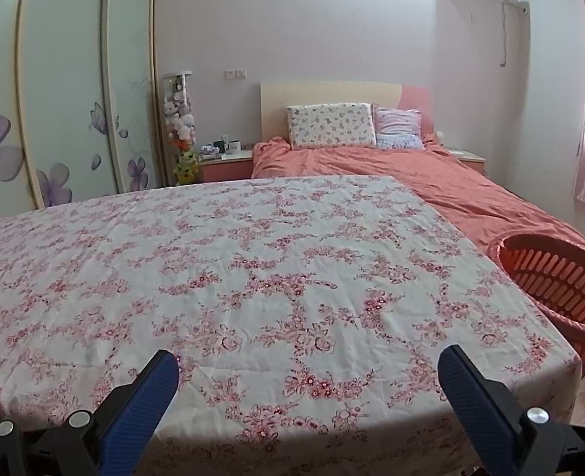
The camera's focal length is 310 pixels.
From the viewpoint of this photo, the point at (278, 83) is 7.7 ft away.
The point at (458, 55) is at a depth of 7.6 ft.
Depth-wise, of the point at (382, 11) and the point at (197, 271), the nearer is the point at (197, 271).
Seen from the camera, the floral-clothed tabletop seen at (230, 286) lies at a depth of 1.1 ft.
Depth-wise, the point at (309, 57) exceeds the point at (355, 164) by 1.5 ft.
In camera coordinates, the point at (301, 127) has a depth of 7.5 ft.
